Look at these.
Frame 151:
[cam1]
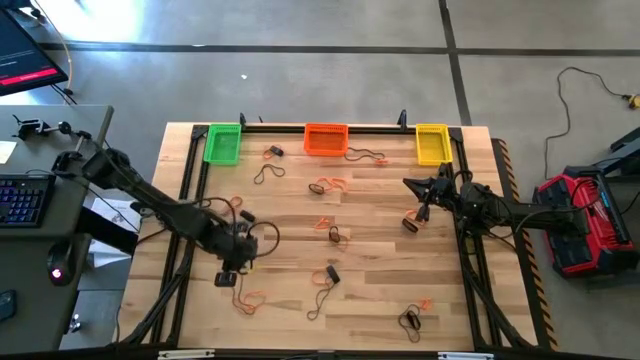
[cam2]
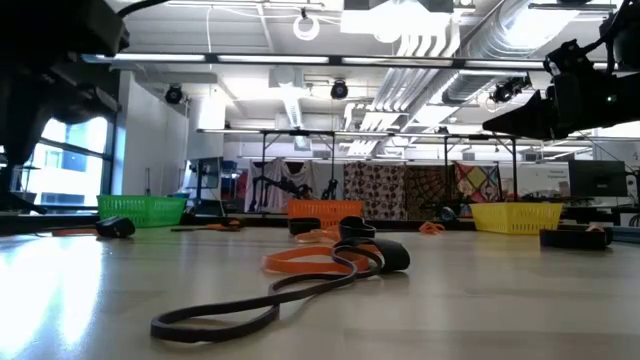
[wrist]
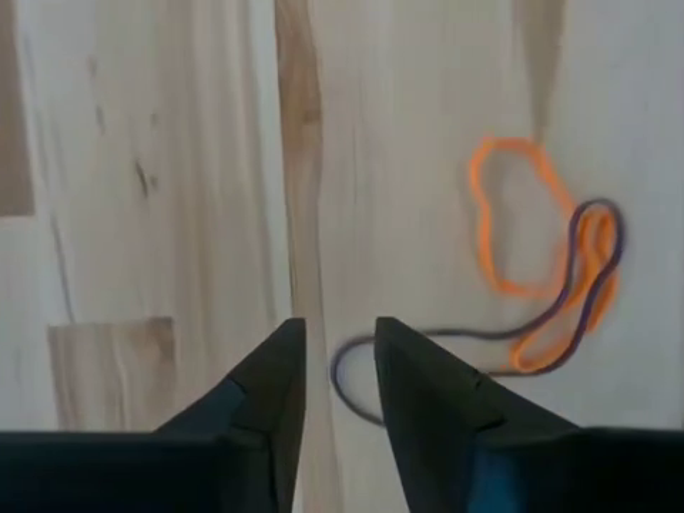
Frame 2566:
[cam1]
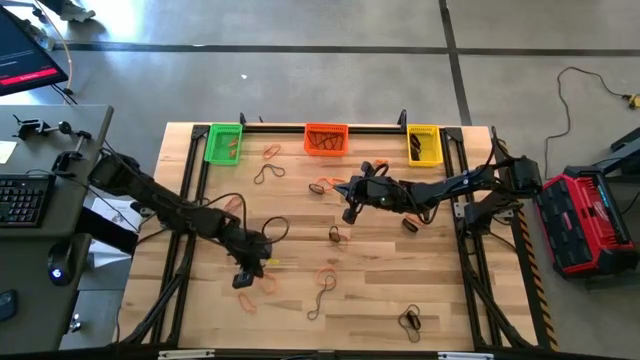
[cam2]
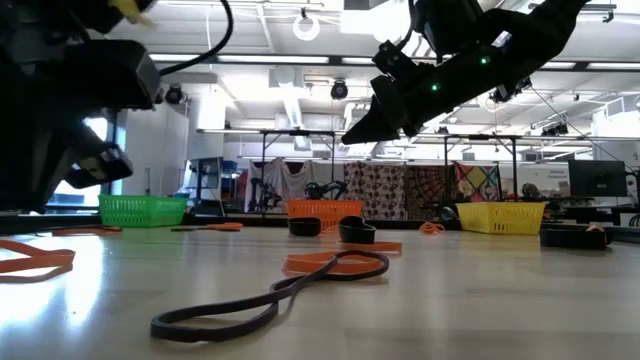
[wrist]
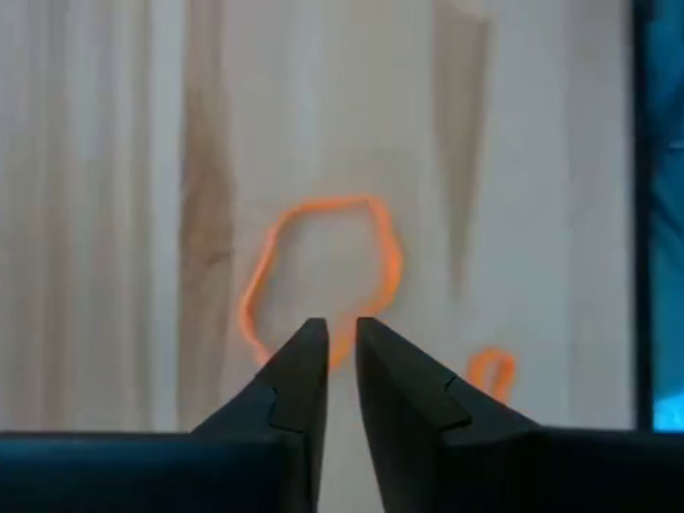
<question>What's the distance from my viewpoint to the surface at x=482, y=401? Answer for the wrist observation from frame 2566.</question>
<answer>6.8 cm.</answer>
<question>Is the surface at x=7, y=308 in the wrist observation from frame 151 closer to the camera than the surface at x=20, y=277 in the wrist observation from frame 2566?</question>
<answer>No.</answer>
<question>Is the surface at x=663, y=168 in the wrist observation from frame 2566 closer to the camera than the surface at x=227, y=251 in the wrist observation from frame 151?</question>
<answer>No.</answer>
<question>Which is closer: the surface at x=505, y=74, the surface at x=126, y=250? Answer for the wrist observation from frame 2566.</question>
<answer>The surface at x=126, y=250.</answer>
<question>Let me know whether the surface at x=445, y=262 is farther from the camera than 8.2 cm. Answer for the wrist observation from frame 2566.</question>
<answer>Yes.</answer>
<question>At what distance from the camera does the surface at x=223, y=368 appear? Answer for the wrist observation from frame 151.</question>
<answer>17.0 cm.</answer>
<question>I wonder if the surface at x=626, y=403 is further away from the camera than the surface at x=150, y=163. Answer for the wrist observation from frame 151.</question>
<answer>Yes.</answer>
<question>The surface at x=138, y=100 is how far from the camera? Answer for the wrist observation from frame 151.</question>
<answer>15.5 cm.</answer>
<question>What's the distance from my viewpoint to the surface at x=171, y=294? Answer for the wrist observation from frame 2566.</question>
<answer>12.4 cm.</answer>
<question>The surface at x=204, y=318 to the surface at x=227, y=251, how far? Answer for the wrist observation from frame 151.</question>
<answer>2.6 cm.</answer>
